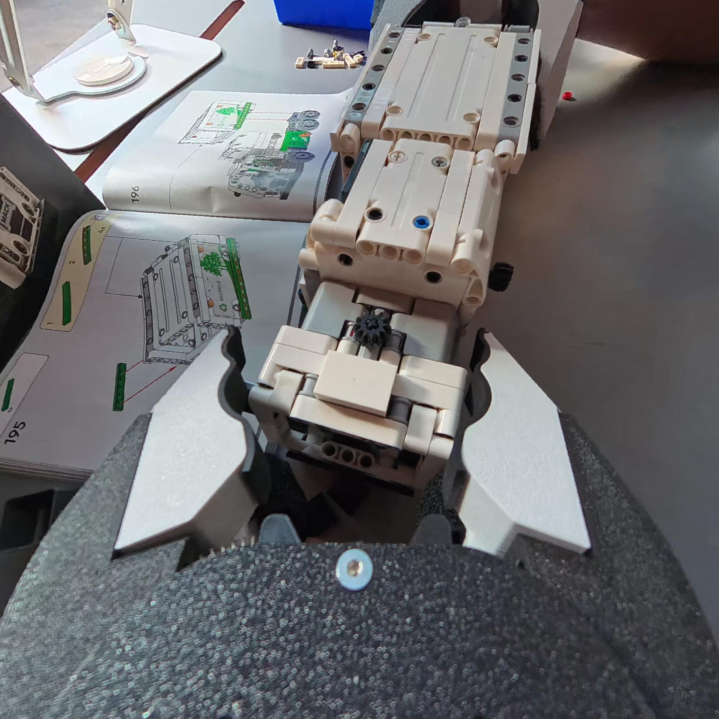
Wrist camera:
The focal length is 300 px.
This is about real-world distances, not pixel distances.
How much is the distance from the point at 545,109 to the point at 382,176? ~12.2 centimeters
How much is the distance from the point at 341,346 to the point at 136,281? ~18.0 centimeters
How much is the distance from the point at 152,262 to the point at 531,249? ~26.9 centimeters
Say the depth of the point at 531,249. ~22.0 centimeters
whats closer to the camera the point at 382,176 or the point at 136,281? The point at 382,176
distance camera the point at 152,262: ~20.8 centimeters
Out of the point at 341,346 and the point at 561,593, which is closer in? The point at 561,593
